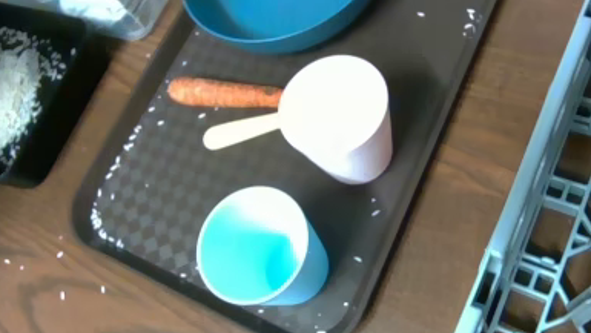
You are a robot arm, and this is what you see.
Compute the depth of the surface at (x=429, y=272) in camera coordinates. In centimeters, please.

About 35.8 cm.

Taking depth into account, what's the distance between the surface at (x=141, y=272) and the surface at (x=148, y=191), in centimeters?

Best guess: 7.8 cm.

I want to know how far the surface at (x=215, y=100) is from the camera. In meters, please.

About 0.460 m.

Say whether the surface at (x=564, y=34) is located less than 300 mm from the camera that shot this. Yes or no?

no

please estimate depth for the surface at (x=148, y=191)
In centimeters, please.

47.3 cm.

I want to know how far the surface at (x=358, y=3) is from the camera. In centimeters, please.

About 43.3 cm from the camera.

